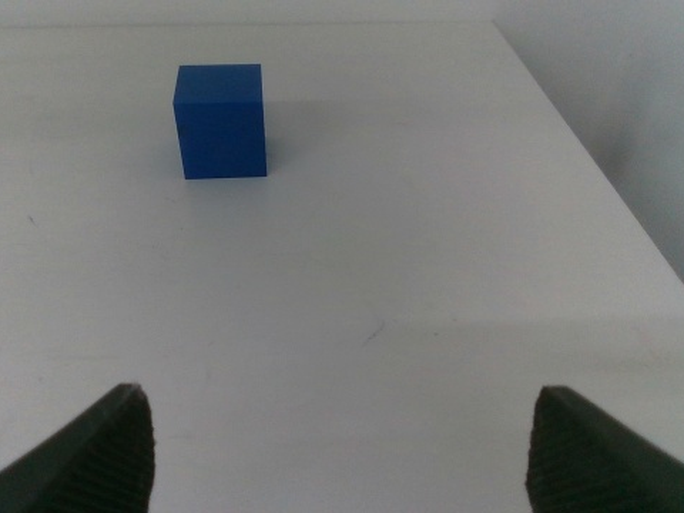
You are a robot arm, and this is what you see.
The length of the blue cube located at (221, 120) is what (millimetres)? 71
Exceeds 100 millimetres in width: the blue cube located at (221, 120)? Yes or no? No
